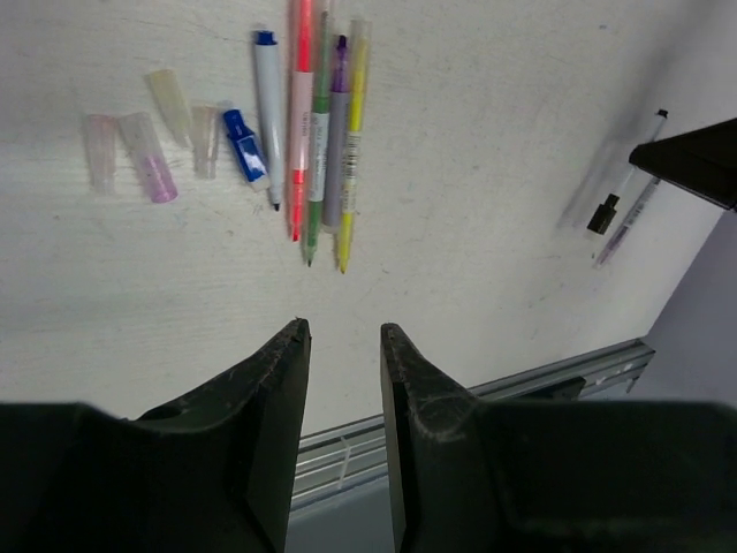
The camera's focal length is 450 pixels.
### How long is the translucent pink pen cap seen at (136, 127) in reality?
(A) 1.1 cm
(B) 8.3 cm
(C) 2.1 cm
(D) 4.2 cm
D

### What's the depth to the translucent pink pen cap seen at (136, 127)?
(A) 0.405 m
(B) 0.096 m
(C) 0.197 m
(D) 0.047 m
C

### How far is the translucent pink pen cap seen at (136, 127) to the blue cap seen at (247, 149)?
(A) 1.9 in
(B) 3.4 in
A

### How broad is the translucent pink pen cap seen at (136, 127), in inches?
0.5 in.

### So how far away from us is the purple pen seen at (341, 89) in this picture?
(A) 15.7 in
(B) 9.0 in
B

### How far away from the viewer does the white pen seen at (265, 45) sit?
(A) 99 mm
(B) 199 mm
B

